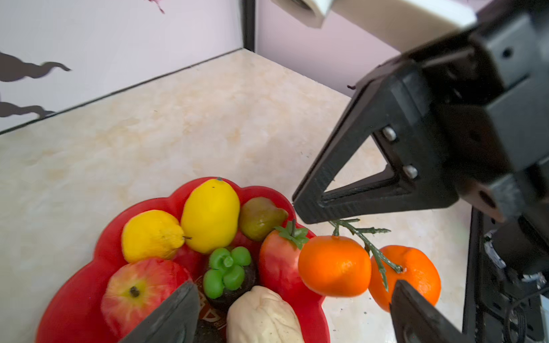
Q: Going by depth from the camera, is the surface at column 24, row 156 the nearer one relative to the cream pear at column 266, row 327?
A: No
